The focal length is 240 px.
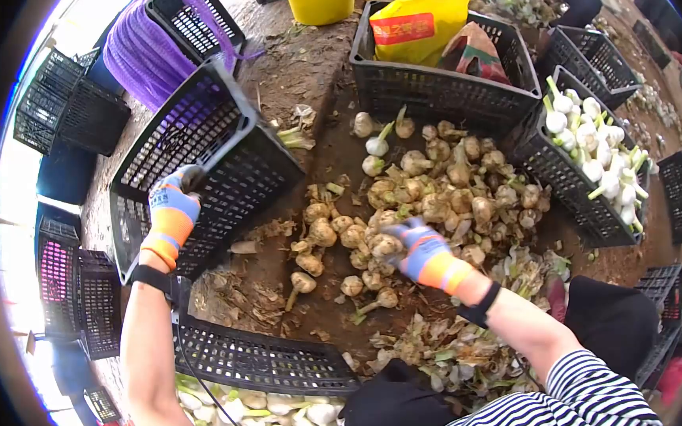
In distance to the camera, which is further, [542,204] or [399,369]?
[542,204]

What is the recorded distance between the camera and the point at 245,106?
32.4cm

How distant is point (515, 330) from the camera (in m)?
0.25

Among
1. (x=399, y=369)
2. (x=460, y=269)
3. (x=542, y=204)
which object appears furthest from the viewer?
(x=542, y=204)

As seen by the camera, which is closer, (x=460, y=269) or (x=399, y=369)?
(x=460, y=269)

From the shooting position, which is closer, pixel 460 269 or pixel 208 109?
pixel 460 269

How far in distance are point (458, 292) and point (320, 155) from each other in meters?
0.48

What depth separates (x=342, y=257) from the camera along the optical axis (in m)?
0.59

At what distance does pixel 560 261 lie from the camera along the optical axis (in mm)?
473

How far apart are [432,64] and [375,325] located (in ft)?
2.20

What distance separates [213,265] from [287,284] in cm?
20.0

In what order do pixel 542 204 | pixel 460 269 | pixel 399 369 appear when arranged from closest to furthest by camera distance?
pixel 460 269, pixel 399 369, pixel 542 204

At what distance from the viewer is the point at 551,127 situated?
0.35 meters

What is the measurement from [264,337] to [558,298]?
0.78 meters

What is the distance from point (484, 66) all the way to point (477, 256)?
1.468 feet

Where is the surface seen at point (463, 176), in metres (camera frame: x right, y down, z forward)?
(0.283, -0.087, 0.511)

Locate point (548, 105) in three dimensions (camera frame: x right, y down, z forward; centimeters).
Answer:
(43.0, -23.4, 33.4)

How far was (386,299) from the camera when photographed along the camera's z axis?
53.8 centimetres

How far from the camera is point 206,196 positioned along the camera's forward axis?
36.4 cm

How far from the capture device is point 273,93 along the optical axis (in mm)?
608

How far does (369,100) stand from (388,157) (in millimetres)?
160

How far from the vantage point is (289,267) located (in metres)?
0.60

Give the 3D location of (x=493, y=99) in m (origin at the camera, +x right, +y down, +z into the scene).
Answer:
(0.344, -0.268, 0.436)
